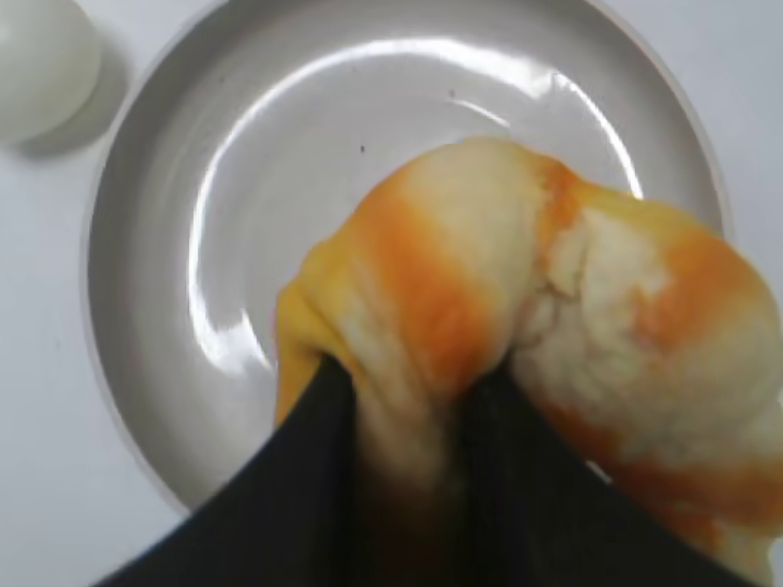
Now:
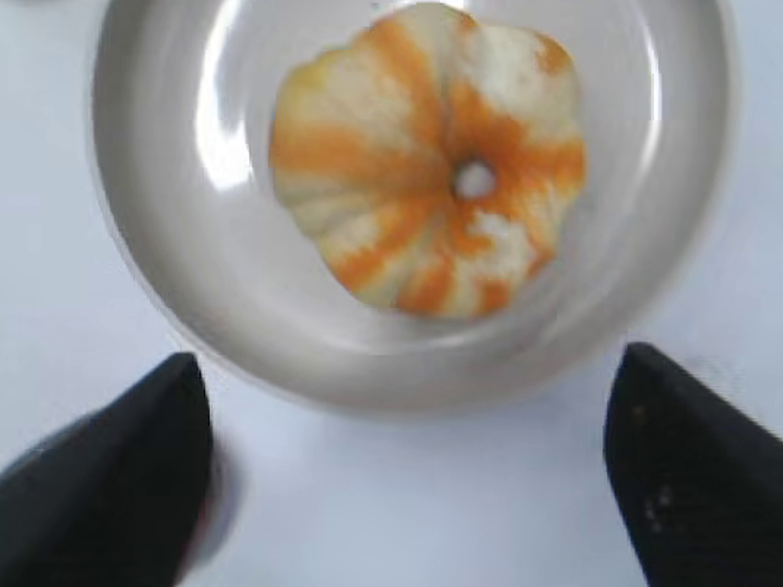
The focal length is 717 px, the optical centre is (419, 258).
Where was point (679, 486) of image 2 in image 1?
on the gripper
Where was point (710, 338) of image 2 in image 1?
hidden
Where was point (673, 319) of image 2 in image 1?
hidden
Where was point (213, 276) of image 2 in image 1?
[198, 431]
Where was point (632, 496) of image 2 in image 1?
on the gripper
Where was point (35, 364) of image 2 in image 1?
[11, 538]
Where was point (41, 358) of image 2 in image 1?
[18, 531]
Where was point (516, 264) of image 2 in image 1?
hidden
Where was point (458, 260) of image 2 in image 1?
hidden
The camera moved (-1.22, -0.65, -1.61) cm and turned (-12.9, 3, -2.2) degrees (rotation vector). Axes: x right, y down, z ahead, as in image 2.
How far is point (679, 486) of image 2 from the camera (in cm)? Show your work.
Same point in image 1: it moves with the camera, so can't triangulate
Depth ≈ 9.5 cm
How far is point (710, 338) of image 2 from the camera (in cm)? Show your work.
Same point in image 1: hidden, so can't triangulate
Depth ≈ 23.5 cm
